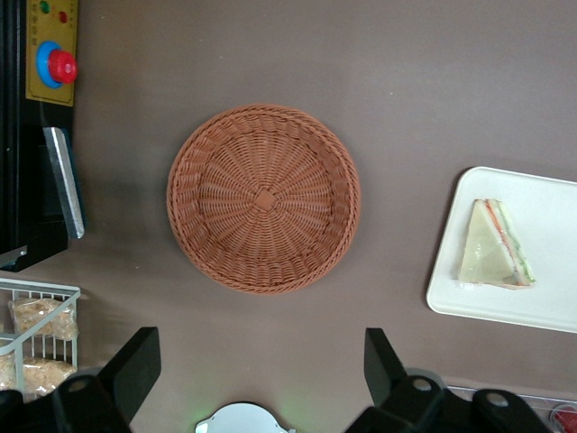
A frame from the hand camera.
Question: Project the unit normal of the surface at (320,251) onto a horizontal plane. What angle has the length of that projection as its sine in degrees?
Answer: 55°

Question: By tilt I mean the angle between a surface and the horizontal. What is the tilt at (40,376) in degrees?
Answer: 6°

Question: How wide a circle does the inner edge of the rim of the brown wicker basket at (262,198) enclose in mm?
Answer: 273 mm

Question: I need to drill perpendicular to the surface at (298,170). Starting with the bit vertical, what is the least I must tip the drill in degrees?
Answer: 2°

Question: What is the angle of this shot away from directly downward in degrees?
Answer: 13°

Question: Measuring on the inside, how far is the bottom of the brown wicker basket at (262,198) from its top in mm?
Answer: 45 mm

